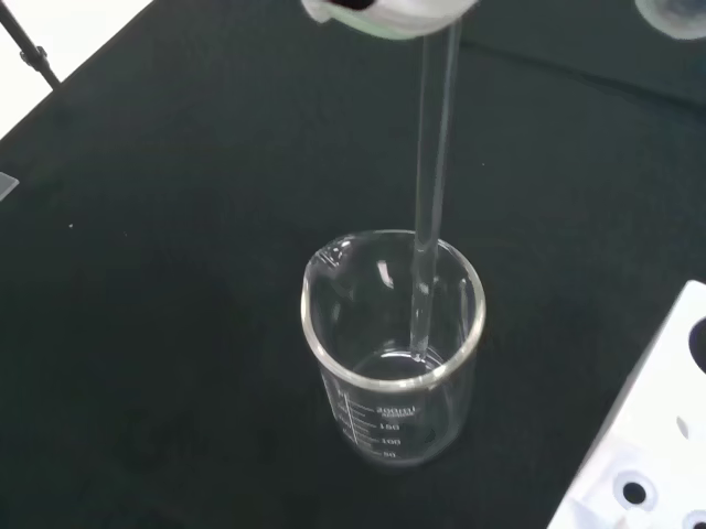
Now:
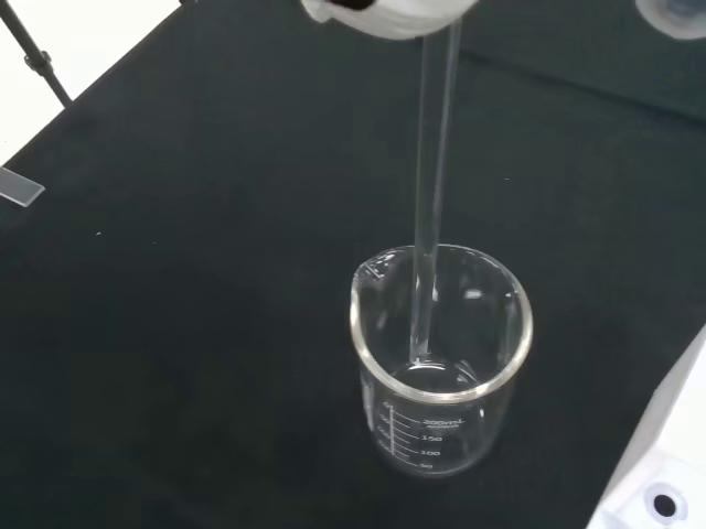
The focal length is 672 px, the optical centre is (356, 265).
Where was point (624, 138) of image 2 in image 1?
[604, 121]
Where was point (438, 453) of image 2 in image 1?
[398, 441]
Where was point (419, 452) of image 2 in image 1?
[380, 441]
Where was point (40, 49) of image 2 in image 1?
[35, 44]
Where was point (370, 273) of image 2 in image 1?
[325, 261]
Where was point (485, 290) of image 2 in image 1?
[440, 276]
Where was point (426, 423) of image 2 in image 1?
[380, 412]
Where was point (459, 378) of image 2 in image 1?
[427, 366]
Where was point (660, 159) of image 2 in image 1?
[639, 142]
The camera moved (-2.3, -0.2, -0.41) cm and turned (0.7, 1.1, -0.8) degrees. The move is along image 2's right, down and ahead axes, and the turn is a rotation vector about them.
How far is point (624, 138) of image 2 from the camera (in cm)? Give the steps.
Same point in image 1: (604, 121)
Lens distortion: small
With the camera's turn undone = (604, 121) rotated by (-0.7, -1.1, 0.8) degrees = (591, 134)
Disparity in x = 591 − 624 = -33 px
Pixels from centre = 591 − 356 = 235 px
Depth = (focal length × move right − pixels from centre × move ahead) / disparity = (672 × (-2.3) − 235 × (-0.41)) / (-33) = (-1545.6 − (-96.35)) / (-33) = -1449.25 / (-33) = 43.9 cm
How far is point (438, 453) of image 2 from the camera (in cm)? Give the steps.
Same point in image 1: (398, 441)
Lens distortion: small
With the camera's turn undone = (398, 441) rotated by (-0.7, -1.1, 0.8) degrees = (383, 450)
Disparity in x = 383 − 438 = -55 px
Pixels from centre = 383 − 356 = 27 px
Depth = (focal length × move right − pixels from centre × move ahead) / disparity = (672 × (-2.3) − 27 × (-0.41)) / (-55) = (-1545.6 − (-11.07)) / (-55) = -1534.53 / (-55) = 27.9 cm
